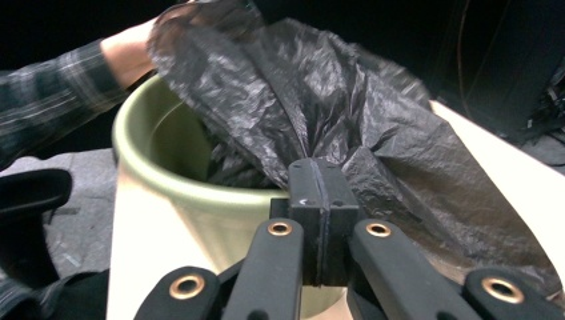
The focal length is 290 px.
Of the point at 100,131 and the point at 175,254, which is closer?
the point at 175,254

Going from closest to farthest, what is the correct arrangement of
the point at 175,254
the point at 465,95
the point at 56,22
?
the point at 175,254
the point at 56,22
the point at 465,95

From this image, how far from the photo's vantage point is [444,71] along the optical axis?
1516 millimetres

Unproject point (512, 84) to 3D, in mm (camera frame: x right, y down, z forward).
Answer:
(1084, -358, 1346)

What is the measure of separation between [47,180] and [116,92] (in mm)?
210

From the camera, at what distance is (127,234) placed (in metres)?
0.363

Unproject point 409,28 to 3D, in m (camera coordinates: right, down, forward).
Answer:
(0.654, -0.675, 1.465)

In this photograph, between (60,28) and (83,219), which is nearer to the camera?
(60,28)

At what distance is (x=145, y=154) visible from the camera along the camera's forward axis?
0.660 feet

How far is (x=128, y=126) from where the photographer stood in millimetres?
186

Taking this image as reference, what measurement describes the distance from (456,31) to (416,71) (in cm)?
30.5

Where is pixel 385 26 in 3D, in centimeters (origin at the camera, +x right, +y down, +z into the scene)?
(51.3, -66.3, 141.4)

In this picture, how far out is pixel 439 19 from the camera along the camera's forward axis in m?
1.416

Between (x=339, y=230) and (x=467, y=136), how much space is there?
1.670 feet

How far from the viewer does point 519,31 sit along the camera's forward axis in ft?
4.058

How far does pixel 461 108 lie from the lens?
1574 millimetres

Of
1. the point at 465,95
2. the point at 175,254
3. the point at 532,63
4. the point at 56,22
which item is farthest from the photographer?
the point at 465,95

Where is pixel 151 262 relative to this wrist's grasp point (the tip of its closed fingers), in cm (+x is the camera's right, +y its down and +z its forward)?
(-16.0, 10.8, 22.0)

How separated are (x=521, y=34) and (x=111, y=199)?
77.81 inches

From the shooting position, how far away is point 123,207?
1.306 ft

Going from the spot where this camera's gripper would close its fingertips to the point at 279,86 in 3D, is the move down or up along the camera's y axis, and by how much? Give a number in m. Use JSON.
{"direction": "up", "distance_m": 0.056}

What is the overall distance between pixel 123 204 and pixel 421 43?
165.9 centimetres

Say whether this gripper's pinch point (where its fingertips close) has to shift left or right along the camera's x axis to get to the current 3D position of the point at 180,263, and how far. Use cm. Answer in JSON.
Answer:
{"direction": "left", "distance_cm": 12.4}

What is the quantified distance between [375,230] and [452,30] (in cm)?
165.3

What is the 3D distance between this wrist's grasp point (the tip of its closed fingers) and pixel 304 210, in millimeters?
34

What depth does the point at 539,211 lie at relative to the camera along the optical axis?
362 millimetres

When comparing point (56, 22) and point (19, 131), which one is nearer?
point (19, 131)
